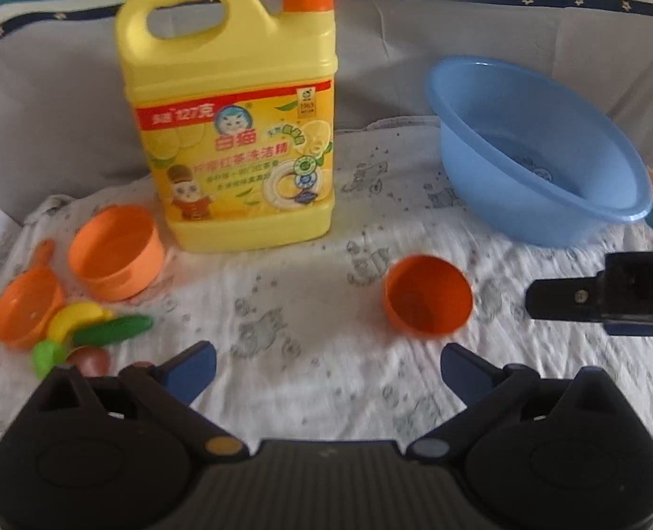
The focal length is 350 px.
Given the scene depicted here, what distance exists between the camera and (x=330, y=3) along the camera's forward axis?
0.598ft

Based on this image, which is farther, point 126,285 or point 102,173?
point 102,173

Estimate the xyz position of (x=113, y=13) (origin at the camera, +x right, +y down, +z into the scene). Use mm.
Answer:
(-233, -273, 257)

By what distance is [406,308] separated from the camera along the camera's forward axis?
0.26m

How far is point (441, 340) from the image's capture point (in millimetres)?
249

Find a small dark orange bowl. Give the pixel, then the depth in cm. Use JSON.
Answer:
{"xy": [427, 304], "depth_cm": 26.3}

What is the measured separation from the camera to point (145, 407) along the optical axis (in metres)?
0.07

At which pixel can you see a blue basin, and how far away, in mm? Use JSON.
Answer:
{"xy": [541, 150], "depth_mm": 399}

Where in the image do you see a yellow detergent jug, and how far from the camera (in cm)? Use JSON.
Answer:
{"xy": [233, 126], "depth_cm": 21.7}

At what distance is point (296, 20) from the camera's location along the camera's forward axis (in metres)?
0.18

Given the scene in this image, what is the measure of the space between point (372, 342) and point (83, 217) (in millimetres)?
337

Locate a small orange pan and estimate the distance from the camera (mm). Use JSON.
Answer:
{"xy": [28, 306], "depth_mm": 253}

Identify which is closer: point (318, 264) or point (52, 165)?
point (318, 264)

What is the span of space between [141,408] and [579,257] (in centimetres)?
38.2

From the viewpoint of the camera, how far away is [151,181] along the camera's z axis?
1.182 feet

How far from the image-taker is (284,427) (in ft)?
0.68

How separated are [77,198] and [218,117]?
1.055 feet

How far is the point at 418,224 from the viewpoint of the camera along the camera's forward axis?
31.7cm

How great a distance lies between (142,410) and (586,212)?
11.59 inches

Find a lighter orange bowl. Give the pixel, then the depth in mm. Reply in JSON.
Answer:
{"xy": [115, 252], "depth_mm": 294}

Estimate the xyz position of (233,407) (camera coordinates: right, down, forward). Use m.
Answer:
(-0.062, 0.095, 0.215)

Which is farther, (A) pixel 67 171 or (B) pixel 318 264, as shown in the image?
(A) pixel 67 171
